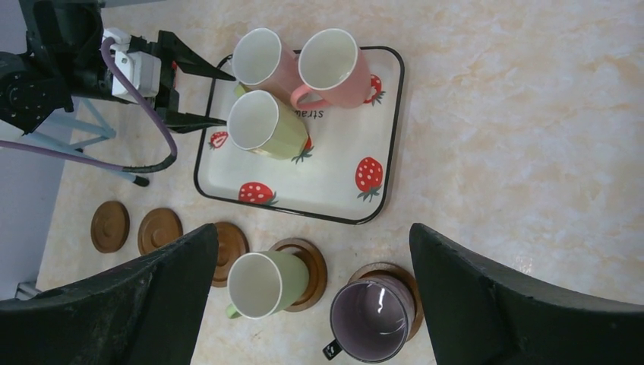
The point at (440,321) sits 0.112 m from the camera.
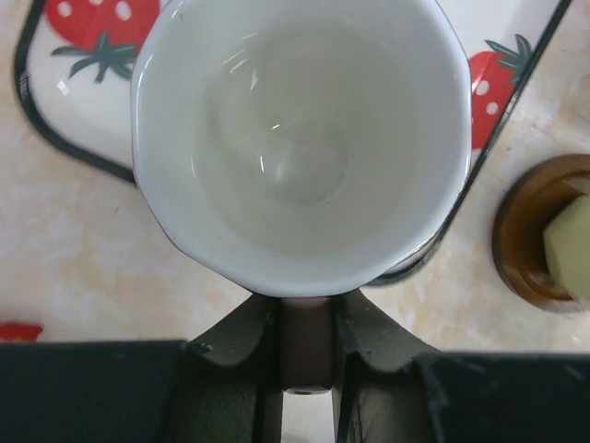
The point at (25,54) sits 0.225 m from the camera.
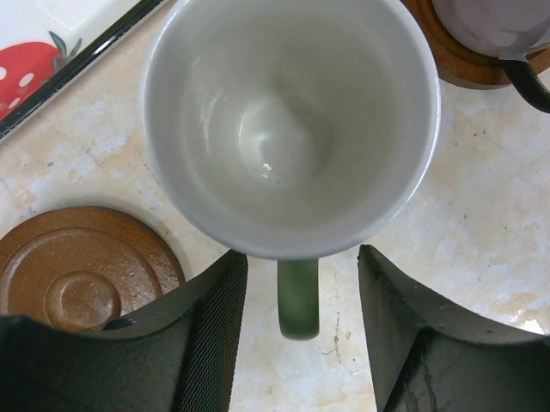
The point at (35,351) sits 0.037 m from the camera.
